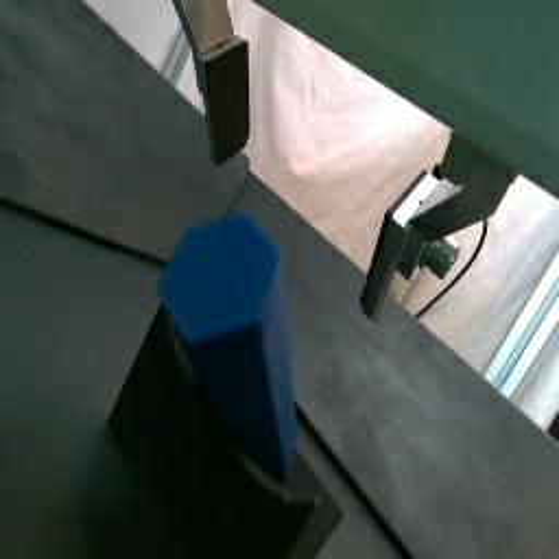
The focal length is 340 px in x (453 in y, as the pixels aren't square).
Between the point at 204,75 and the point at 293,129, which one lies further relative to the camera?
the point at 293,129

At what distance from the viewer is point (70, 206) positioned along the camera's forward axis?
0.35 meters

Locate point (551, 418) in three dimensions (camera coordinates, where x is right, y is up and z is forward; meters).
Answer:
(0.360, -0.132, 0.437)

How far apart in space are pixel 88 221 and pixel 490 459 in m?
0.47

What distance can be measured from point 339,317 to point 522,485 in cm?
23.5

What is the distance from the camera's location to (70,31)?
0.37 metres

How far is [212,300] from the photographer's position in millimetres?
130

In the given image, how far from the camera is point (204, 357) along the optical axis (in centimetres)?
13.0

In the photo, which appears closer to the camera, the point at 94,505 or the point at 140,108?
the point at 94,505

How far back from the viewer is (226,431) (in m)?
0.17

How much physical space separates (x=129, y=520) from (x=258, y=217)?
44.0 cm

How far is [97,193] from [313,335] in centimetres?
28.7

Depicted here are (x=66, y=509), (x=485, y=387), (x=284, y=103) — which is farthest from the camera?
(x=284, y=103)

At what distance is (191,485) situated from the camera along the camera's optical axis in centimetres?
17.1

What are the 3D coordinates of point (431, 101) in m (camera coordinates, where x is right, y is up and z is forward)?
(0.034, 0.029, 0.073)

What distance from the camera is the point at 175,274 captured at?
0.14m

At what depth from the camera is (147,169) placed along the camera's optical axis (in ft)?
1.46

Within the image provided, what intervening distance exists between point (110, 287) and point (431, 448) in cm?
35.6

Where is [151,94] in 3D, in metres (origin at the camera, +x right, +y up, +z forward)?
(-0.165, 0.192, 0.464)

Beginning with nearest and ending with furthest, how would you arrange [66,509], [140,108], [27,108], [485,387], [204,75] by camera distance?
1. [204,75]
2. [66,509]
3. [27,108]
4. [485,387]
5. [140,108]

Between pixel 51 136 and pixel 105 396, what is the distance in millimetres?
237

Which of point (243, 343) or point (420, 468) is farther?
point (420, 468)

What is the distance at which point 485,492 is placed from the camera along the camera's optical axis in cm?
34.3
